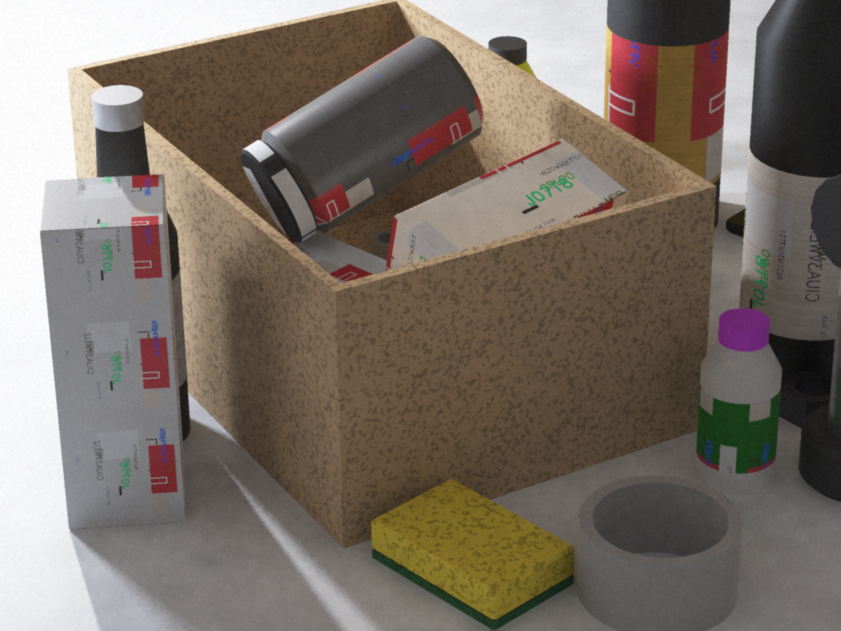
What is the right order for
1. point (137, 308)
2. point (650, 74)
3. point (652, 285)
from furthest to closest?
point (650, 74) > point (652, 285) > point (137, 308)

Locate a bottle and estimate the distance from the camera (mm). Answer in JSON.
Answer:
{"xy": [739, 406], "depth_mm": 1370}

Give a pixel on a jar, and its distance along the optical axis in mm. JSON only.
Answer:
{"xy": [364, 138], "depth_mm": 1451}

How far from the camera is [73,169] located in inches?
71.83

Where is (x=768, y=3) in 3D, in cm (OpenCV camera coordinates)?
(32.1, -28.8, 213.2)

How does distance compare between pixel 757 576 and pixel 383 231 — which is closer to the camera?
pixel 757 576

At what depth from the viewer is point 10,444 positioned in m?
1.460

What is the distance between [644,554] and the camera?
4.410ft

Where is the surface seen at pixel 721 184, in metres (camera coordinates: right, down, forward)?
(0.233, -0.102, 1.788)

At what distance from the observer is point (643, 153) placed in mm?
1434

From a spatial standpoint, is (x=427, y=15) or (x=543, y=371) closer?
(x=543, y=371)

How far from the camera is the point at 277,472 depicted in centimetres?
141.2

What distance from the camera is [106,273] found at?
1.295m

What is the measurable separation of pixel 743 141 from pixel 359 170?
50.6 centimetres

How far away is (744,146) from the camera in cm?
185.0

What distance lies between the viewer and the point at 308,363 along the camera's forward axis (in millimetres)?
1330

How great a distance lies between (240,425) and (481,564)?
8.89 inches

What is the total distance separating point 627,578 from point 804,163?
1.040 feet

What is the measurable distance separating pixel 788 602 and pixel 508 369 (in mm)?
211
